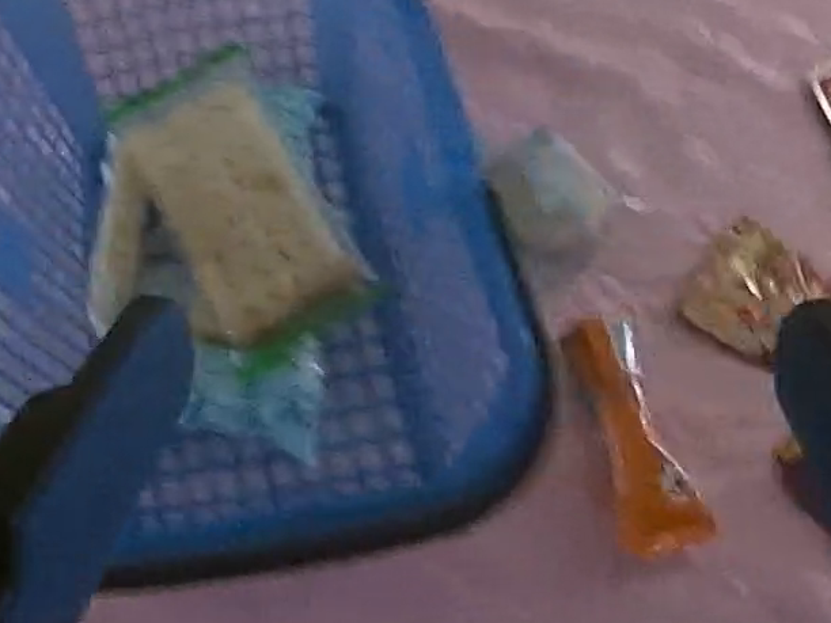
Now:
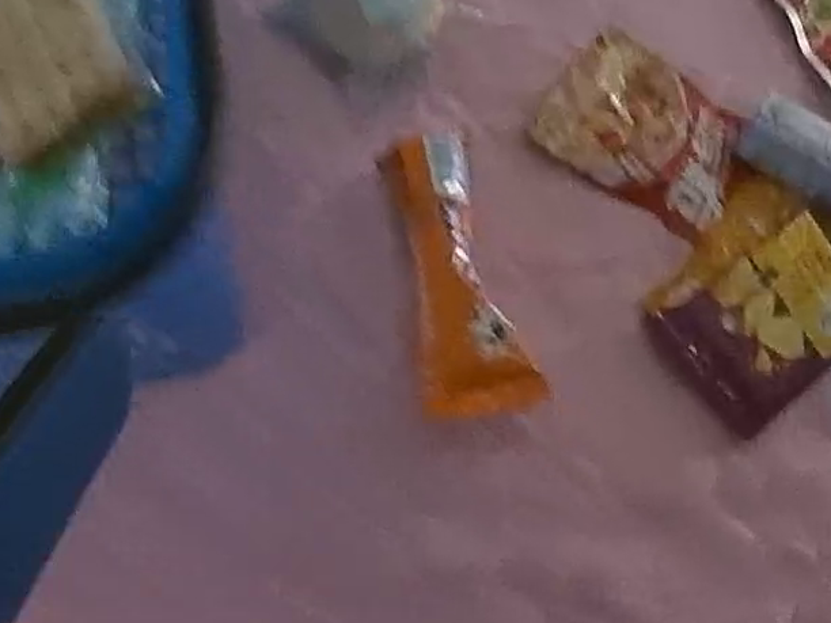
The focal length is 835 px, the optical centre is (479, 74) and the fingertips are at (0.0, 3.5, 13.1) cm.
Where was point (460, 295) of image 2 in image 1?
[649, 455]
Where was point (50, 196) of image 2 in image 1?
[276, 374]
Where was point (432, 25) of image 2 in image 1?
[600, 216]
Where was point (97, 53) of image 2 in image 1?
[314, 241]
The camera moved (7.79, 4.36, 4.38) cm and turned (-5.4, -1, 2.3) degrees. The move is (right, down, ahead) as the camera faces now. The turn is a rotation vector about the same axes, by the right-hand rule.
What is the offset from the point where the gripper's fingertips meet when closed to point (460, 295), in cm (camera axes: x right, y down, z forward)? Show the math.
Same point in image 1: (649, 455)
Lens distortion: too large to triangulate
Depth ≈ 25.0 cm
Right of the camera ≈ -0.6 cm
Down from the camera ≈ 6.8 cm
From the fingertips = (right, down, depth) − fingertips = (-0.6, 6.8, 25.0) − (0.0, 3.5, 13.1) = (-0.6, 3.3, 11.9) cm
Between the fingers? no
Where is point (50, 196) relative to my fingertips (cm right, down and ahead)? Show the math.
Same point in image 1: (276, 374)
Lens distortion: too large to triangulate
Depth ≈ 24.8 cm
Right of the camera ≈ -14.2 cm
Down from the camera ≈ 4.0 cm
From the fingertips = (right, down, depth) − fingertips = (-14.2, 4.0, 24.8) − (0.0, 3.5, 13.1) = (-14.2, 0.5, 11.7) cm
Between the fingers? no
